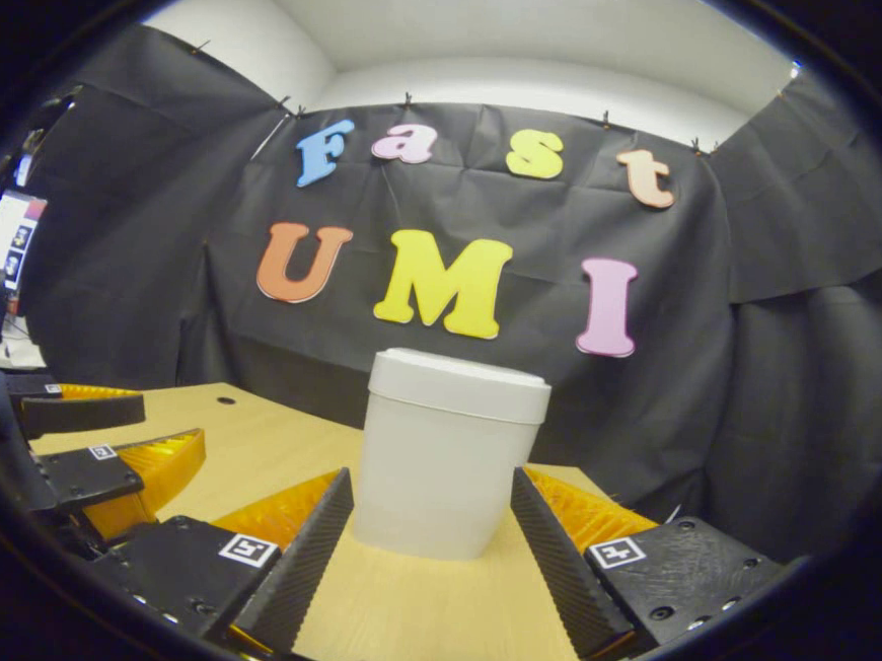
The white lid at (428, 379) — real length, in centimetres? 18.1 centimetres
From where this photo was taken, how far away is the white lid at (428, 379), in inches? 12.1 inches
